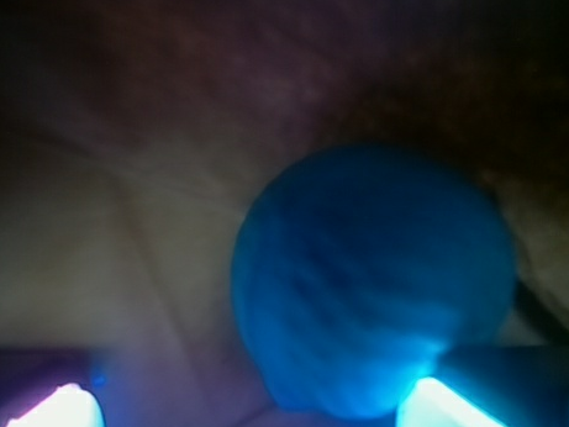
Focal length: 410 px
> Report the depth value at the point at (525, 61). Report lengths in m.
0.082 m.
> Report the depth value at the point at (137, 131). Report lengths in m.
0.081 m.
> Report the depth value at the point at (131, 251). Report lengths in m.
0.081 m.
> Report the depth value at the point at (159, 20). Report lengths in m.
0.079 m.
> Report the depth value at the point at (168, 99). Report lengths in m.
0.081 m.
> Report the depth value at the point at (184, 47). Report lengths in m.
0.081 m.
